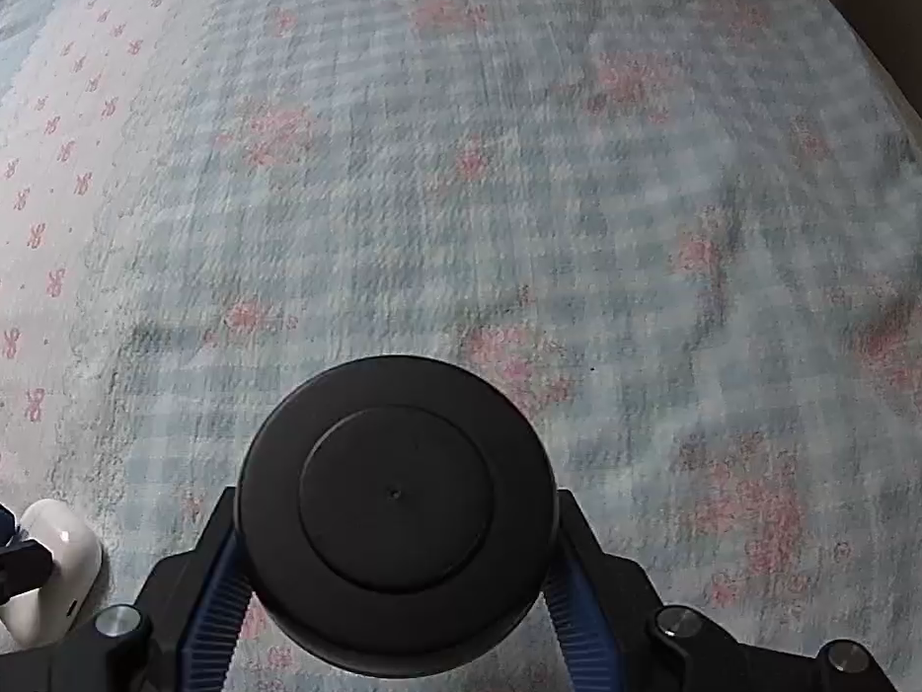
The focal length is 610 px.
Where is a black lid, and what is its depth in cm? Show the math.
Position in the image: (395, 510)
Opposite edges: (236, 516), (555, 516)
Apparent size = 555 - 236 = 319 px
Real size ~ 5.2 cm
Distance from the camera = focal length * real size / apparent size = 610 * 5.2 / 319 = 9.9 cm
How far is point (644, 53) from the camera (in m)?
0.257
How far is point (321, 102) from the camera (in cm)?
27.6
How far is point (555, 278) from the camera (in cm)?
21.6
